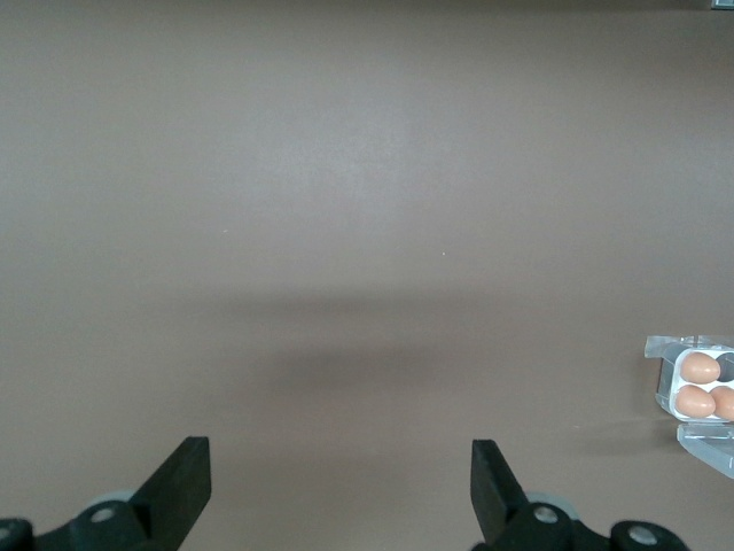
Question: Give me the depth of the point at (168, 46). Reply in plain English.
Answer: About 51.7cm.

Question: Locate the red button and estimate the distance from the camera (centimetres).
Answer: I can't tell, because I don't see any red button.

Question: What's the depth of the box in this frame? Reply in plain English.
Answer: Close to 58.2cm.

